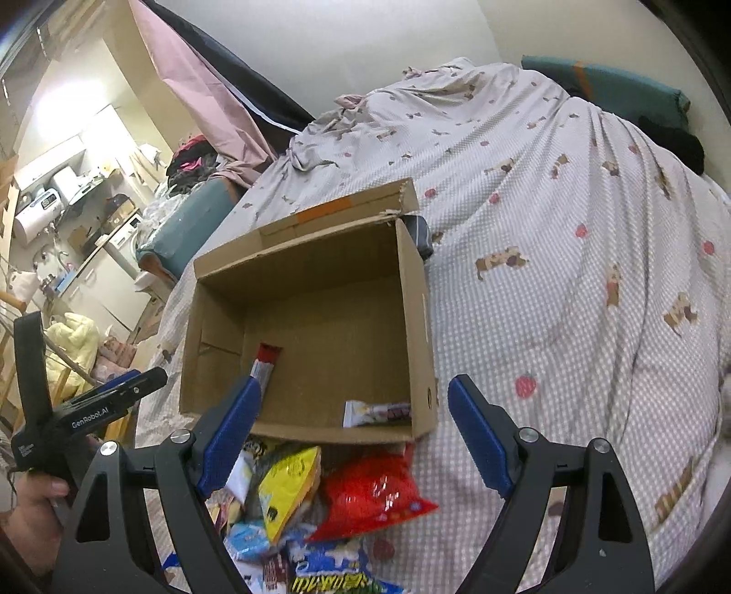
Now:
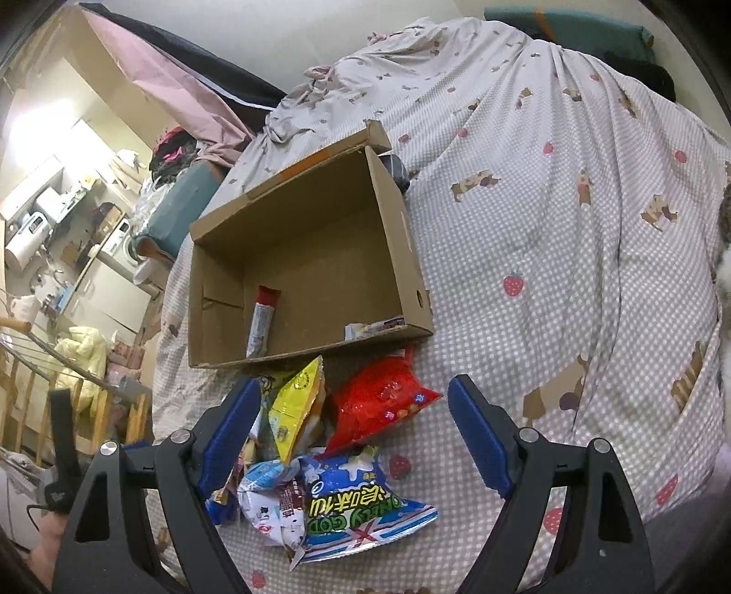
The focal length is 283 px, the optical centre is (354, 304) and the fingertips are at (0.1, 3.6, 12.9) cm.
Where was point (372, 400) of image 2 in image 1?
[366, 497]
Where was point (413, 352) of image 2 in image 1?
[412, 444]
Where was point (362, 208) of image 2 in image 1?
[381, 275]
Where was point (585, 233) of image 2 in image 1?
[607, 341]
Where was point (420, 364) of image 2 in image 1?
[418, 458]
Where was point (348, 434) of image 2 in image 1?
[338, 524]
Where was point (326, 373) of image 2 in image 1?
[323, 460]
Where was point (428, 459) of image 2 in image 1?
[412, 548]
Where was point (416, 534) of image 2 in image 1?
out of view
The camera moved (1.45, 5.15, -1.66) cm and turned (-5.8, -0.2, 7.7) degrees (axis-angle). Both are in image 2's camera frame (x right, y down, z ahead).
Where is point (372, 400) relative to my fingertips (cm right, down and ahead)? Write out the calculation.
In image 1: (366, 497)
Lens distortion: too large to triangulate
Estimated depth: about 20.1 cm
Right of the camera: about 1.4 cm
Down from the camera: about 7.1 cm
From the fingertips = (right, down, depth) - fingertips = (1.4, 7.1, 20.1) - (0.1, 3.6, 12.9) = (1.3, 3.5, 7.2) cm
Would closing now pinch that exact spot? no
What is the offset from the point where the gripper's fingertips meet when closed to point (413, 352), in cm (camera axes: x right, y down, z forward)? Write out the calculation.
In image 1: (412, 444)
Lens distortion: too large to triangulate
Estimated depth: about 26.7 cm
Right of the camera: about 5.7 cm
Down from the camera: about 4.7 cm
From the fingertips = (right, down, depth) - fingertips = (5.7, 4.7, 26.7) - (0.1, 3.6, 12.9) = (5.6, 1.1, 13.8) cm
Would closing now pinch that exact spot? no
